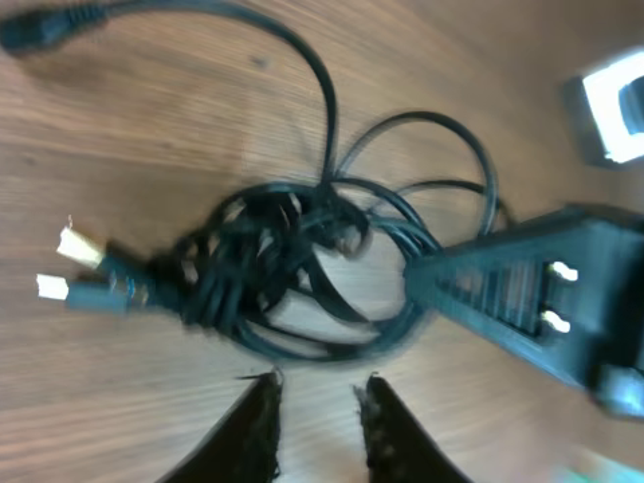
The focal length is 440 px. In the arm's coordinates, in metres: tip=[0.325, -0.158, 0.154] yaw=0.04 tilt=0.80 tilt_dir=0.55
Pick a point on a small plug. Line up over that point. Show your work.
Small plug: at (34, 31)
Where the gripper would land: (106, 283)
Error right in the picture ~ -0.026 m
Error up in the picture ~ 0.114 m
Picture right, in the arm's axes = (cos(yaw), sin(yaw)) = (cos(0.04), sin(0.04)) = (0.999, 0.040)
Picture up, in the arm's axes = (-sin(yaw), cos(yaw)) = (-0.040, 0.999)
Move = error right * picture right + error up * picture up = -0.026 * (0.999, 0.040) + 0.114 * (-0.040, 0.999) = (-0.031, 0.113) m
Goal = tip + move = (0.325, -0.158) + (-0.031, 0.113) = (0.294, -0.045) m
Length of the move = sqrt((-0.031)**2 + 0.113**2) = 0.117 m
Lined up before moving (within 0.02 m)? 0.117 >= 0.02, so no
